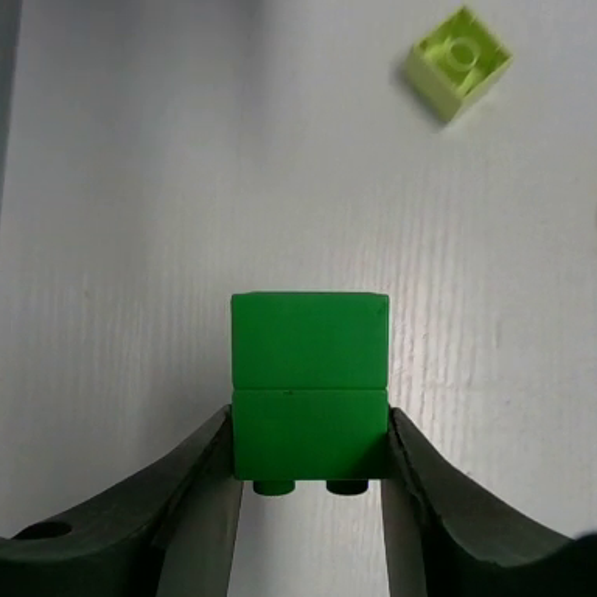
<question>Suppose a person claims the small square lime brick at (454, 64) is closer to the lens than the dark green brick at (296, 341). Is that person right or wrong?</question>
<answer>wrong</answer>
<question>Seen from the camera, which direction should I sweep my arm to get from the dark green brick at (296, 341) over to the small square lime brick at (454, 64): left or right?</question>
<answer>right</answer>
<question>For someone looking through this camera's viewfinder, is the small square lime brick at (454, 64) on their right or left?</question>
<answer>right</answer>
